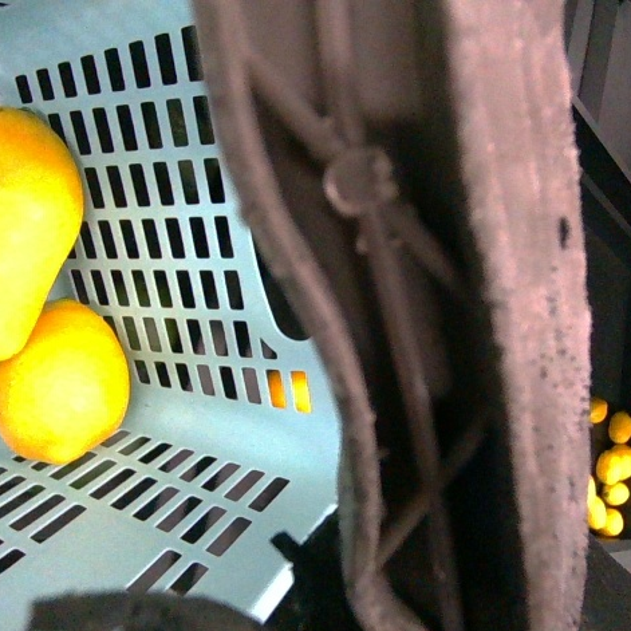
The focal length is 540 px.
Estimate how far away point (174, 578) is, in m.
0.210
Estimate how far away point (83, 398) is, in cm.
25.8
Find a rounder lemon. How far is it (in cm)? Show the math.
Position in the image: (59, 383)
Opposite edges: (21, 351), (112, 434)
Apparent size = √((112 − 21)² + (434 − 351)²) = 123 px
Real size ≈ 6.0 cm
Depth = focal length × real size ÷ apparent size = 540 × 6.0 ÷ 123 = 26.3 cm
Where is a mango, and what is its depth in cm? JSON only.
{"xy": [6, 229], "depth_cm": 21.9}
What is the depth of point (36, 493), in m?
0.258
